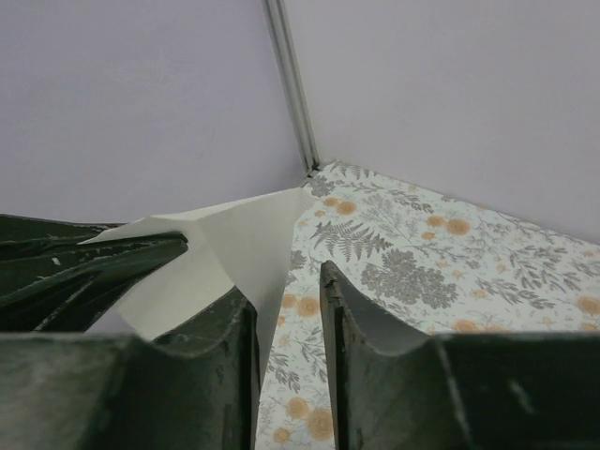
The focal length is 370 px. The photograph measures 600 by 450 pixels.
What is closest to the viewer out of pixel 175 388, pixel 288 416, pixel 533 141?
pixel 175 388

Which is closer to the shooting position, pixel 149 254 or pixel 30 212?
pixel 149 254

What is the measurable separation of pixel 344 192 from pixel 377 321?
711mm

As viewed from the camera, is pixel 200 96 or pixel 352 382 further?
pixel 200 96

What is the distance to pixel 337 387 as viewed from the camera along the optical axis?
11.3 centimetres

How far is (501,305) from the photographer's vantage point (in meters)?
0.537

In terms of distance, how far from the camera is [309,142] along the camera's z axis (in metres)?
0.873

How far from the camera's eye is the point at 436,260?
61.7 centimetres

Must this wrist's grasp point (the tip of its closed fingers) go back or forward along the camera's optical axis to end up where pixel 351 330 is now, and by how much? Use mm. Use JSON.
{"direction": "back", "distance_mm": 66}

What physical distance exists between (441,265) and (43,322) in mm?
578

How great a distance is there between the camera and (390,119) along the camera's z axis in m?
0.689

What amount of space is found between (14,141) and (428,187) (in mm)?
681

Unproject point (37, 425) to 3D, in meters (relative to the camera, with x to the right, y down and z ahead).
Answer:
(-0.021, 0.016, 0.030)

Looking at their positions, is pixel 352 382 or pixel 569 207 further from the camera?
pixel 569 207

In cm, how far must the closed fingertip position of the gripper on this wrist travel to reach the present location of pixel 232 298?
4.8

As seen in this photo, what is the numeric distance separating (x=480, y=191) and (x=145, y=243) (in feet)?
2.124

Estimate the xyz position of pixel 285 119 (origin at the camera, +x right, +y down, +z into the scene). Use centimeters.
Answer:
(-2.9, -23.6, 81.1)

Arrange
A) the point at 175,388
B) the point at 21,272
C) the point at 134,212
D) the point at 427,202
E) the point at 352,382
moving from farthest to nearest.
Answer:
the point at 427,202, the point at 134,212, the point at 21,272, the point at 352,382, the point at 175,388

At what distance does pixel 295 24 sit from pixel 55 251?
0.683 m

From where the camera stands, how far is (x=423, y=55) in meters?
0.565

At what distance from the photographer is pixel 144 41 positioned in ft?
1.766

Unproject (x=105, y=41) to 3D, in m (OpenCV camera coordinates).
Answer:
(-0.266, -0.254, 0.501)

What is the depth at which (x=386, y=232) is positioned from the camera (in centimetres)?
68.2

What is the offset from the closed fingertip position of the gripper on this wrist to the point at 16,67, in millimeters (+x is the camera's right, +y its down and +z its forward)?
(-339, -209, 291)

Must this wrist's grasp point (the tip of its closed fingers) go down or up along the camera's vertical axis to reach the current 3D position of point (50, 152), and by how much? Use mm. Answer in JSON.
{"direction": "up", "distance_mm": 119}

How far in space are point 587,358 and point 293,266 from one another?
64.7cm

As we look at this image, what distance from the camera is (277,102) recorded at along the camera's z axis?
2.550ft
